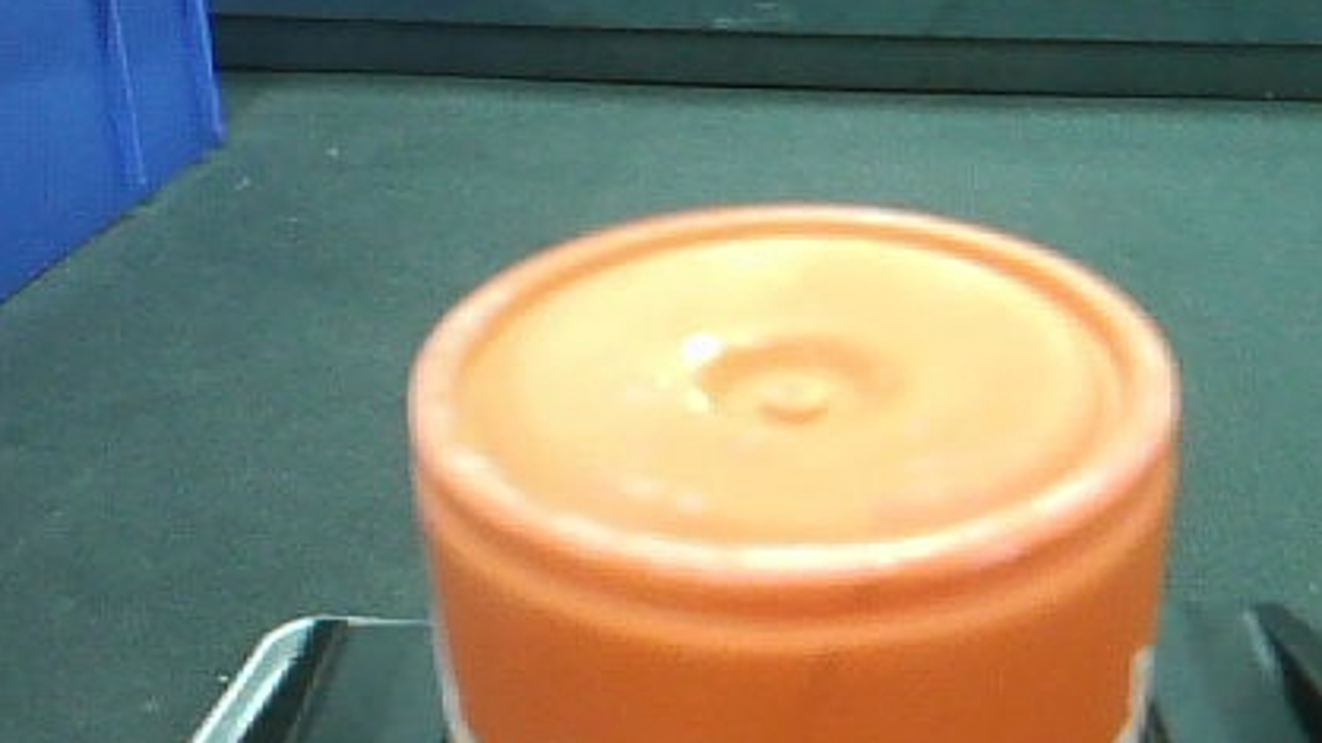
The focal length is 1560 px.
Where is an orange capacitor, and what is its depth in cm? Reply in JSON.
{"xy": [795, 485], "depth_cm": 7.9}
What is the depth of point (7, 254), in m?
0.78
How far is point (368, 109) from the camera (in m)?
1.07
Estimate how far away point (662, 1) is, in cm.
110.0
